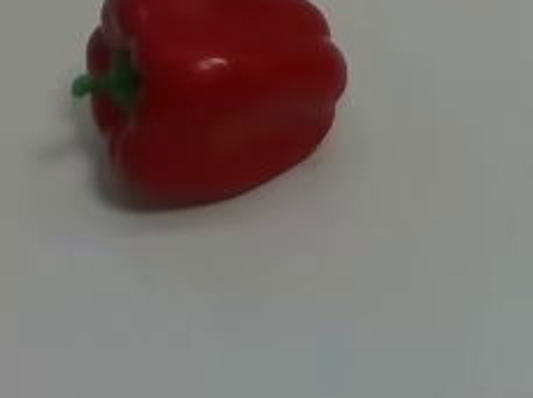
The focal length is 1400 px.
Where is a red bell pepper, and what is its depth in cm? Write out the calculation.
Pixel: (212, 77)
Endpoints: (100, 129), (321, 15)
Span in pixels = √((321 - 100)² + (129 - 15)²) = 249 px
True span ≈ 9.0 cm
Distance = focal length × true span / span in pixels = 1400 × 9.0 / 249 = 50.6 cm
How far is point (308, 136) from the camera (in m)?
0.529
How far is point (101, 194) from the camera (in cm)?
52.8
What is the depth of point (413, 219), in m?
0.525
